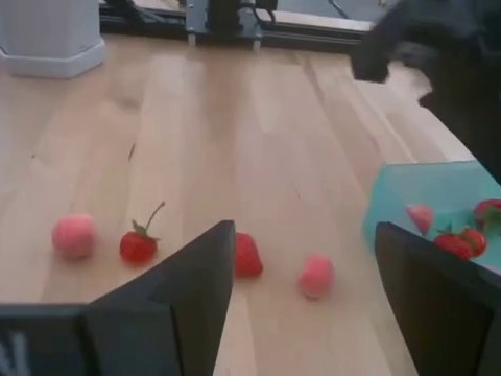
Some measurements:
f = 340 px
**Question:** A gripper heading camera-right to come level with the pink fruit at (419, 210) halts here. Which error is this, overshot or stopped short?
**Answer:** stopped short

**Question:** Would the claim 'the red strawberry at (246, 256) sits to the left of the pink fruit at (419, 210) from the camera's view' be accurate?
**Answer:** yes

